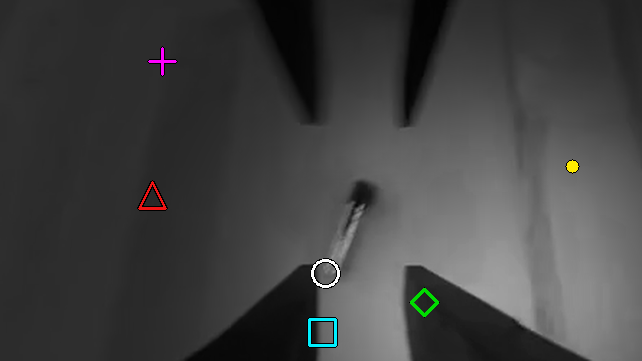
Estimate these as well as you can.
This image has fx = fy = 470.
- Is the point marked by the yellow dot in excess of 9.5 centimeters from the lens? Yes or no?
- yes
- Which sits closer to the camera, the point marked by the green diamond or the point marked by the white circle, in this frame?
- the point marked by the green diamond
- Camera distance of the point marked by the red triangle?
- 24.8 centimeters
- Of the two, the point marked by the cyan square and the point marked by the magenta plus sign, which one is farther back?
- the point marked by the magenta plus sign
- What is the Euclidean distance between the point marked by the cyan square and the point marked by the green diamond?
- 10.9 centimeters
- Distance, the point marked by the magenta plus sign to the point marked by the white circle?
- 17.2 centimeters
